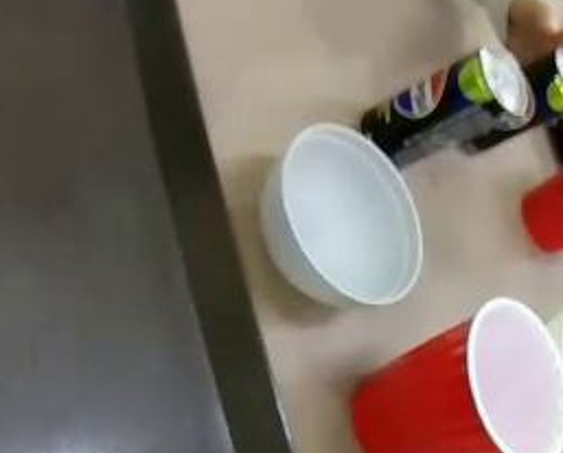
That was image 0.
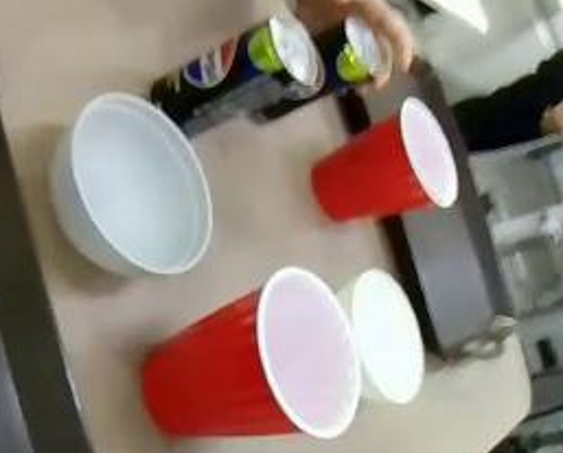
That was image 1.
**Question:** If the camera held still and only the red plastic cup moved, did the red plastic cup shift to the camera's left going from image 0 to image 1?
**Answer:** yes

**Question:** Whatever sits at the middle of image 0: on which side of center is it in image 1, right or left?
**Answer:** left

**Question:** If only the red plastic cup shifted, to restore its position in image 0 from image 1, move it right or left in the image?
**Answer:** right

